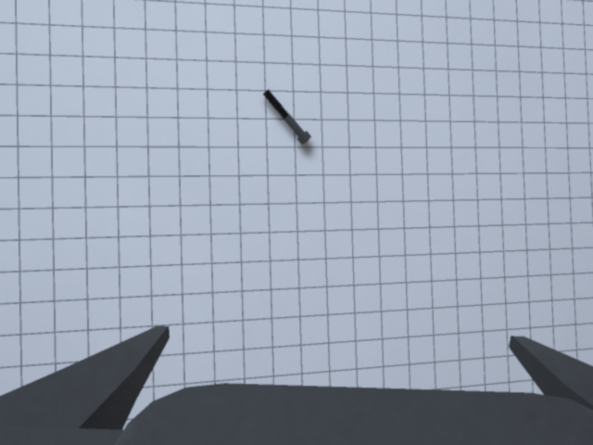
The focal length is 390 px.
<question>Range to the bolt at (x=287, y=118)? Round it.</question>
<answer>23 cm</answer>
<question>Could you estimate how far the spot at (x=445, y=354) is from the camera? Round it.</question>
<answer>25 cm</answer>
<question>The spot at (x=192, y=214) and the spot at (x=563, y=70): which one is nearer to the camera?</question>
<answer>the spot at (x=192, y=214)</answer>
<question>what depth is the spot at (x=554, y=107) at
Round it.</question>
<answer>26 cm</answer>
